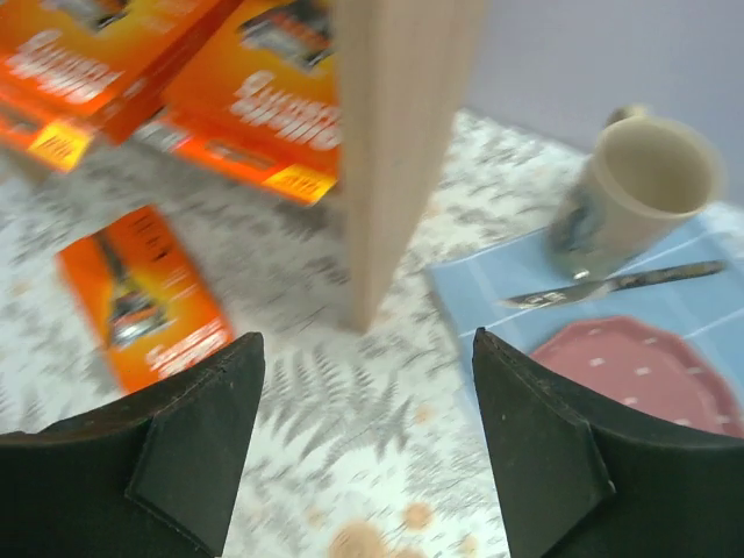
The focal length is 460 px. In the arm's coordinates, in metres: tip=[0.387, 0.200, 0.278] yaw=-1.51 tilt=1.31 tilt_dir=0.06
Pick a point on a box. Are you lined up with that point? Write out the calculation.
Box: pixel (91, 64)
Where the gripper would land if lowered straight down: (368, 439)
Offset right in the picture ~ -0.146 m
Offset up in the picture ~ 0.156 m
Picture right, in the arm's axes = (cos(yaw), sin(yaw)) = (cos(-1.51), sin(-1.51)) = (0.061, -0.998)
Picture up, in the arm's axes = (-sin(yaw), cos(yaw)) = (0.998, 0.061)
Move = offset right * picture right + offset up * picture up = -0.146 * (0.061, -0.998) + 0.156 * (0.998, 0.061) = (0.147, 0.155) m
Target = tip + move = (0.387, 0.200) + (0.147, 0.155) = (0.534, 0.355) m
Distance to move = sqrt(0.147**2 + 0.155**2) = 0.214 m
Lined up (within 0.02 m)? 0.214 >= 0.02, so no
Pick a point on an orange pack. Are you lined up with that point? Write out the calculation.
Orange pack: pixel (156, 319)
Where the gripper would land if lowered straight down: (368, 439)
Offset right in the picture ~ -0.190 m
Offset up in the picture ~ 0.096 m
Picture right, in the arm's axes = (cos(yaw), sin(yaw)) = (cos(-1.51), sin(-1.51)) = (0.061, -0.998)
Picture up, in the arm's axes = (-sin(yaw), cos(yaw)) = (0.998, 0.061)
Move = offset right * picture right + offset up * picture up = -0.190 * (0.061, -0.998) + 0.096 * (0.998, 0.061) = (0.084, 0.195) m
Target = tip + move = (0.387, 0.200) + (0.084, 0.195) = (0.471, 0.395) m
Distance to move = sqrt(0.084**2 + 0.195**2) = 0.212 m
Lined up (within 0.02 m)? 0.212 >= 0.02, so no
